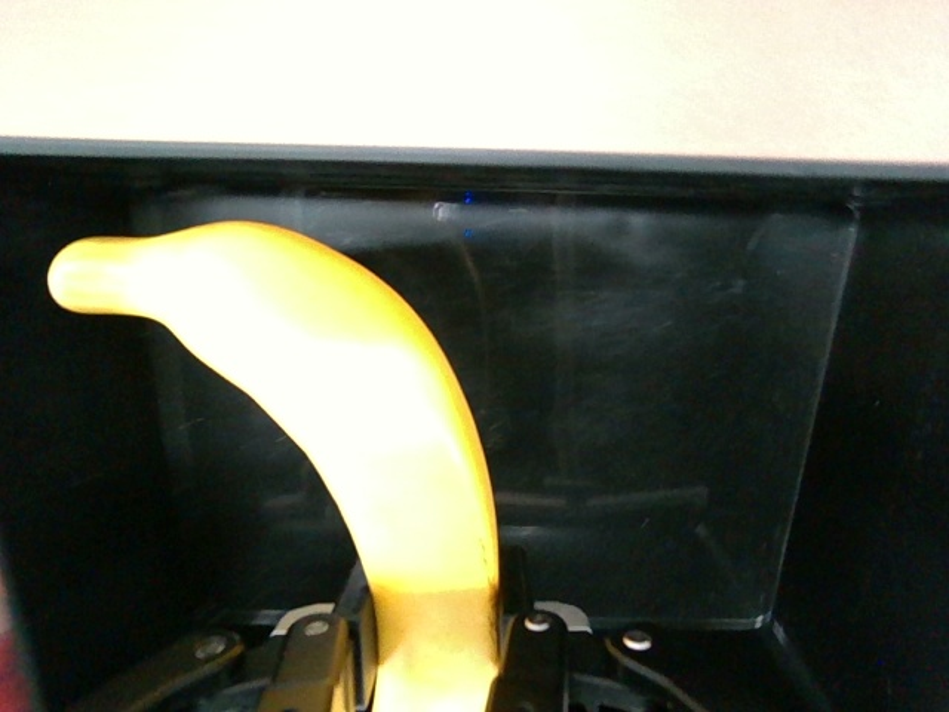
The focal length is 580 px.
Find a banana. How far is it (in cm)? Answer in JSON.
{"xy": [298, 325], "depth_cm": 11.4}
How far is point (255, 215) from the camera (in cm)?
23.3
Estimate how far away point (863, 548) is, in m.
0.233
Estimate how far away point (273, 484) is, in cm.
27.2
